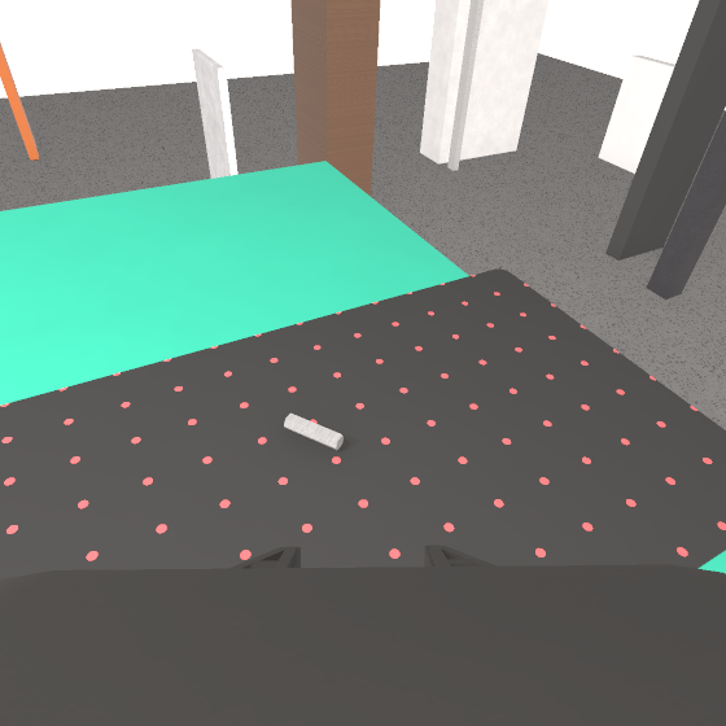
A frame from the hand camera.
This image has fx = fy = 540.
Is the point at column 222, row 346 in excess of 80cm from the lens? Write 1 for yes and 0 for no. 0
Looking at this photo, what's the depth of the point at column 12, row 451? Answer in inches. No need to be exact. 11in
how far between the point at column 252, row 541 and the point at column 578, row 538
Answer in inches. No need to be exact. 6in
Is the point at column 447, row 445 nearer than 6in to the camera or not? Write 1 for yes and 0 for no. 0
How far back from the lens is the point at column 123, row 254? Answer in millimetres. 417mm
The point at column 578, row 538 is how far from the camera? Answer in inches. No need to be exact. 10in
